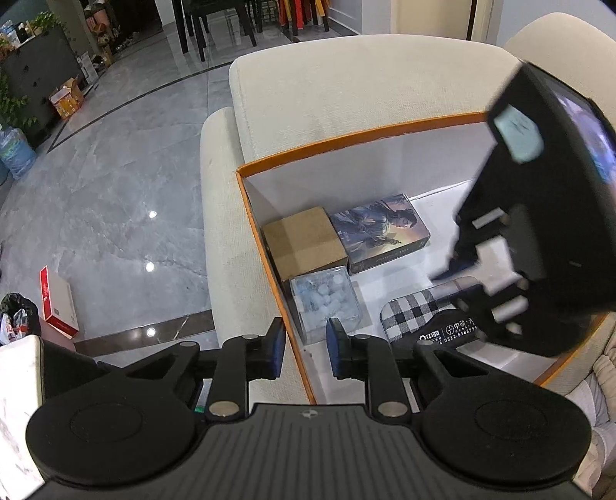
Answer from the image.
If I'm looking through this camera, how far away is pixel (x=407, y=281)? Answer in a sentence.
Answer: In camera coordinates, pixel (x=407, y=281) has a depth of 9.8in.
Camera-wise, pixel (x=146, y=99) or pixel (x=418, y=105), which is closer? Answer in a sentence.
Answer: Comparing how far pixel (x=146, y=99) and pixel (x=418, y=105) are from the camera, the nearer is pixel (x=418, y=105).
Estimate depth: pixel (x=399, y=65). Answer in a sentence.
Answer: Pixel (x=399, y=65) is at a depth of 12.7in.
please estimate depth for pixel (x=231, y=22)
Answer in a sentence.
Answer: From the viewpoint of this photo, pixel (x=231, y=22) is 81.5in away.
